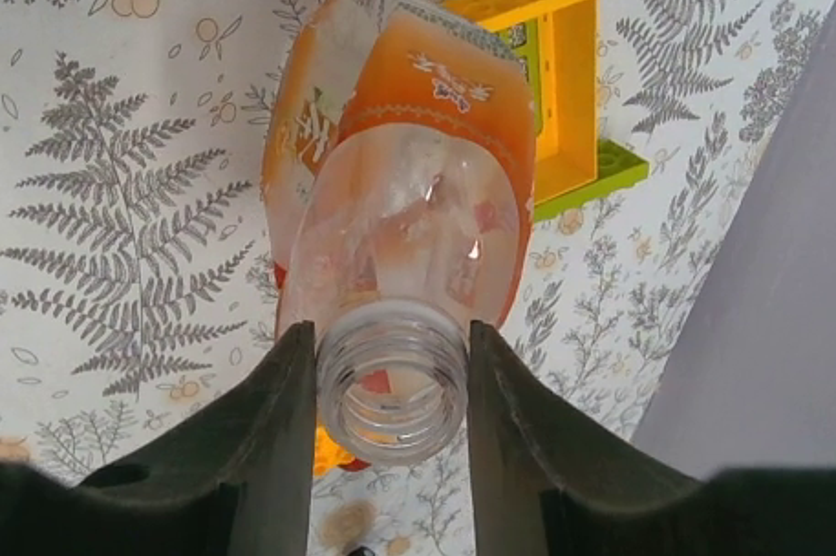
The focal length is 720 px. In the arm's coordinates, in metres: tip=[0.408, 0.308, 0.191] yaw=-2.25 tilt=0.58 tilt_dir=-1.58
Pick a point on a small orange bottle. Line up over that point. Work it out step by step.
Small orange bottle: at (399, 205)
Where the gripper would land: (396, 334)
Error right in the image ≈ 0.007 m
Error up in the image ≈ 0.023 m
Image right, in the arm's axes = (cos(yaw), sin(yaw)) = (cos(-2.25), sin(-2.25)) = (-0.628, -0.778)
Image up, in the arm's axes = (-sin(yaw), cos(yaw)) = (0.778, -0.628)
Move = error right × image right + error up × image up = 0.007 × (-0.628, -0.778) + 0.023 × (0.778, -0.628) = (0.013, -0.020) m
Goal = tip + move = (0.408, 0.308) + (0.013, -0.020) = (0.421, 0.288) m
Distance to move = √(0.013² + (-0.020)²) = 0.024 m
Lined up before moving (within 0.02 m)? 0.024 ≥ 0.02, so no
